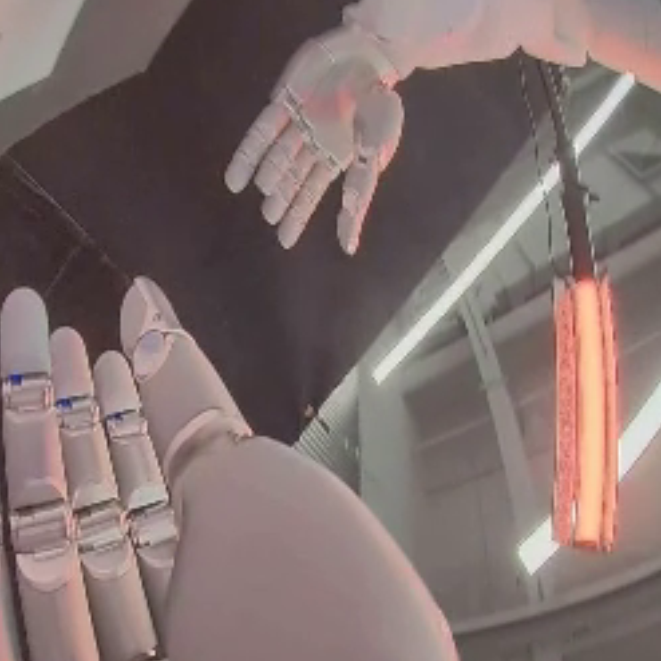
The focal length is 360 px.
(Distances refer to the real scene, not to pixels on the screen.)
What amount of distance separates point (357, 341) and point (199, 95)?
2.927ft

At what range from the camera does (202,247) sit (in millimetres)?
1021

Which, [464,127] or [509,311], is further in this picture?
[509,311]

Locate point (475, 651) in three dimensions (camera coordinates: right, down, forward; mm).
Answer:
(883, 1299, 1597)

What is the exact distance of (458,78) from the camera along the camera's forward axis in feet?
3.936

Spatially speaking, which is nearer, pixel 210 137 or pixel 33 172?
pixel 33 172

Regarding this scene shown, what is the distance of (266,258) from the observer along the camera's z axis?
1.144 metres

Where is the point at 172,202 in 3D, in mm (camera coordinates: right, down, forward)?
(-417, -303, 932)

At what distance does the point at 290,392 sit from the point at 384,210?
2.074ft

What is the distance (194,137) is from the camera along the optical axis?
35.65 inches

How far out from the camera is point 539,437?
8.264 ft

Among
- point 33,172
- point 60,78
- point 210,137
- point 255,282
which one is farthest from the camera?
point 255,282

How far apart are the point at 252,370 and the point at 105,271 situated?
23.12 inches

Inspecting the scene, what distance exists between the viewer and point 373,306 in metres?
1.413

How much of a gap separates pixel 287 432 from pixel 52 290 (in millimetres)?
960

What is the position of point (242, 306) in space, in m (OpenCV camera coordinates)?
(-0.281, -0.066, 1.151)

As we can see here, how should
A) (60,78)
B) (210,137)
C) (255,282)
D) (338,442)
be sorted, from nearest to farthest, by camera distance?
(60,78)
(210,137)
(255,282)
(338,442)

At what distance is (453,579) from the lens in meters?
2.176

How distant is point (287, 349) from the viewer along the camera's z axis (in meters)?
1.297

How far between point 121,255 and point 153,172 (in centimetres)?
20.3

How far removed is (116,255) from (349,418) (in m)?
1.502

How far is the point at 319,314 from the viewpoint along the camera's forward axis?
1.317 metres

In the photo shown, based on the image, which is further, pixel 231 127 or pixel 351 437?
pixel 351 437
